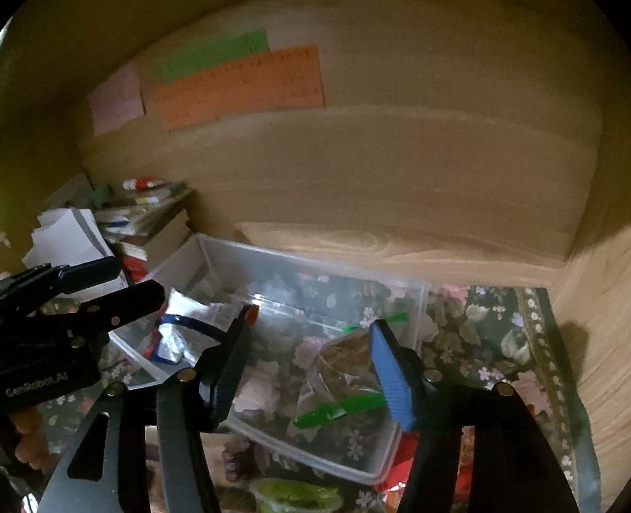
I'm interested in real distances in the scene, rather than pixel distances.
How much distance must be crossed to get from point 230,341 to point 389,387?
63mm

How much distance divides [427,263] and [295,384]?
0.651 feet

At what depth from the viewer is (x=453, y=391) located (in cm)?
6.9

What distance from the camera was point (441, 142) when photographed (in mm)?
203

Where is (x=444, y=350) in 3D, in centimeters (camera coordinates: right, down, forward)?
(12.9, 9.3, 22.2)

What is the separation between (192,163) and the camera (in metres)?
0.28

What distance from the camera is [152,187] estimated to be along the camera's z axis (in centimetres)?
29.6

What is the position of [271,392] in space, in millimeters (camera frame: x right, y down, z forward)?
(-38, 118, 199)

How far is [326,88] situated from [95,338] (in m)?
0.25

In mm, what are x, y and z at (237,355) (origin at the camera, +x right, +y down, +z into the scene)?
(-30, 37, 90)

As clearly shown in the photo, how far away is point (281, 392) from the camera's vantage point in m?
0.20

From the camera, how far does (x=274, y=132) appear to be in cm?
24.0

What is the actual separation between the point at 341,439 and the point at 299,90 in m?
0.30

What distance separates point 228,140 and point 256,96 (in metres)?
0.06

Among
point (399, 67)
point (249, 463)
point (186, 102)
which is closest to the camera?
point (249, 463)

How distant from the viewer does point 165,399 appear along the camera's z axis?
57mm

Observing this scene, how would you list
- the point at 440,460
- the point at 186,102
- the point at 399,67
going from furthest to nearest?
the point at 186,102 → the point at 399,67 → the point at 440,460

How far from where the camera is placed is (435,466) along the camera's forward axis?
0.130ft

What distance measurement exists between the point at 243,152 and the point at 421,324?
0.801 ft

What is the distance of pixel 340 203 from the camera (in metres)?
0.27

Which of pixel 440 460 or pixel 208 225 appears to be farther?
pixel 208 225

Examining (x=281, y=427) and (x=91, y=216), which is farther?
(x=91, y=216)

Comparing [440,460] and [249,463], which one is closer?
[440,460]
